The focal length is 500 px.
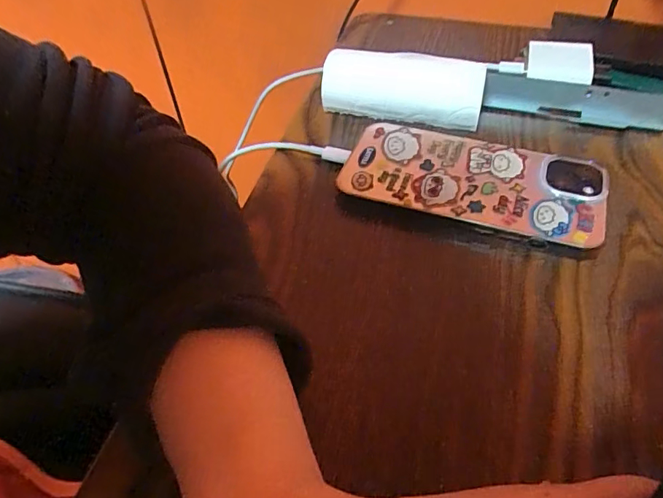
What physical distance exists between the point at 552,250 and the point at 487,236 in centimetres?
3.2

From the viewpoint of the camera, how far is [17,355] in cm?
46.2

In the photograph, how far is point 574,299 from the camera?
228mm

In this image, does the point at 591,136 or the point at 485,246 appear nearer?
the point at 485,246

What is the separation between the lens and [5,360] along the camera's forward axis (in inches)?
18.14

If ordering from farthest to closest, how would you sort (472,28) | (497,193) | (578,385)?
(472,28) > (497,193) > (578,385)

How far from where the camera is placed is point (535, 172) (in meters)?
0.265

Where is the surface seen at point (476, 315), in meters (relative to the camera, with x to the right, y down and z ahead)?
(0.070, 0.032, 0.239)

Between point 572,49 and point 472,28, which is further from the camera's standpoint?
point 472,28

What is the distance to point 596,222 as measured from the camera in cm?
24.4

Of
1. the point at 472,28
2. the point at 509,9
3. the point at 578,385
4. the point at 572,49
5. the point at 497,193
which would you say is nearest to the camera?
the point at 578,385

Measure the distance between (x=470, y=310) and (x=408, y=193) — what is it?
0.069 metres

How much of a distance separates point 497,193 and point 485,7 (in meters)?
0.351

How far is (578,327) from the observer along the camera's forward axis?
0.222 m

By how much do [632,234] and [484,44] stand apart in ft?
0.692

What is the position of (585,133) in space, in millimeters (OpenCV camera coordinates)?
(157, -71, 303)

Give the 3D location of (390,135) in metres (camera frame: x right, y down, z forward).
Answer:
(0.035, -0.066, 0.293)

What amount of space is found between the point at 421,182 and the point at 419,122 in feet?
0.186

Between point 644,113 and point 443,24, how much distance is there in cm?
16.6

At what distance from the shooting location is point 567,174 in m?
0.266

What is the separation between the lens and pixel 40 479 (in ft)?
1.171

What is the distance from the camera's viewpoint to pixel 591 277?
0.234 metres

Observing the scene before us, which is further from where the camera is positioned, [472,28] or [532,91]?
[472,28]
